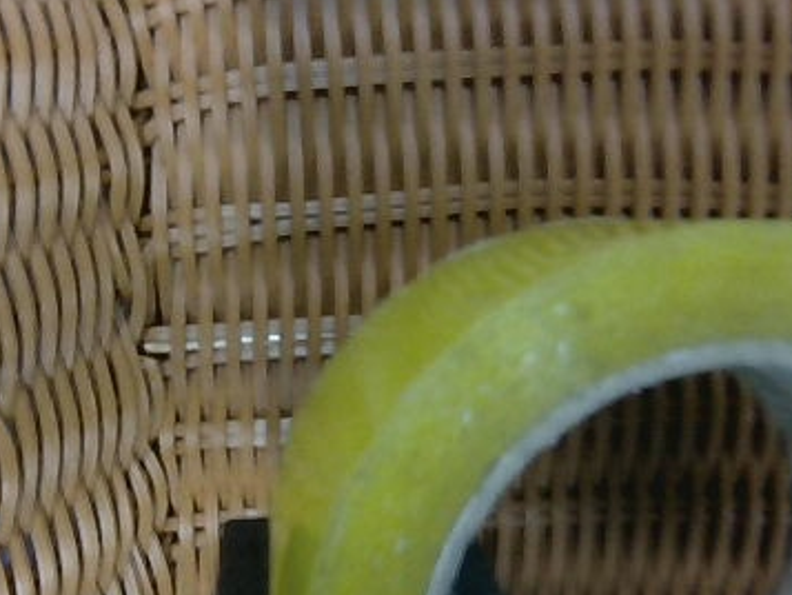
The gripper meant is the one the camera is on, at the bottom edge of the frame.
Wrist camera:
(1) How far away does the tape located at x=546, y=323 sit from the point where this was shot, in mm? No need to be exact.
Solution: About 129 mm.
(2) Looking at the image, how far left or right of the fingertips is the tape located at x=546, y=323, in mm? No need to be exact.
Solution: Should be 23 mm right.
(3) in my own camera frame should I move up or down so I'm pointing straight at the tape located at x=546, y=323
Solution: The answer is up.
